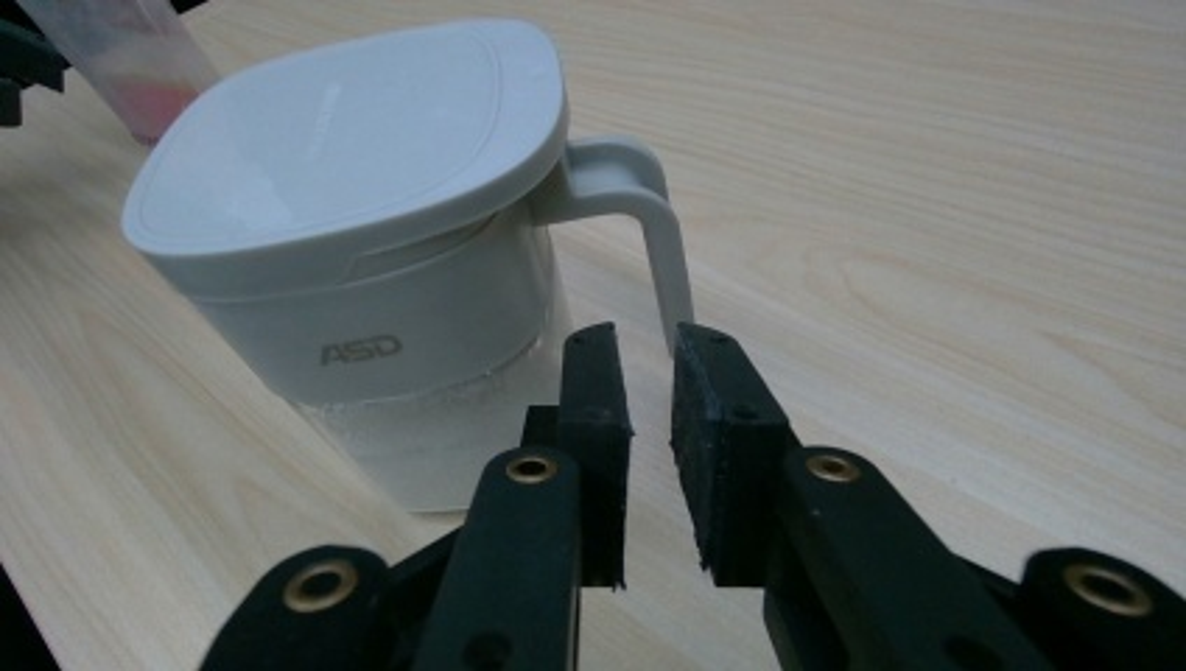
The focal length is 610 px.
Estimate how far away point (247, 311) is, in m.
0.114
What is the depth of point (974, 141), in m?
0.267
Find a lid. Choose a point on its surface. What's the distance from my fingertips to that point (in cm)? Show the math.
Where the fingertips would meet: pixel (640, 370), depth: about 11.2 cm
Lid: pixel (367, 141), depth: about 11.7 cm
Forward = object depth - fingertip depth = 11.7 - 11.2 = 0.5 cm
Right of the fingertips: about -5.2 cm
Down from the fingertips: about -4.4 cm
Total distance = sqrt(forward^2 + right^2 + down^2) = sqrt(0.5^2 + (-5.2)^2 + (-4.4)^2) = 6.8 cm
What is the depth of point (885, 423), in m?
0.189
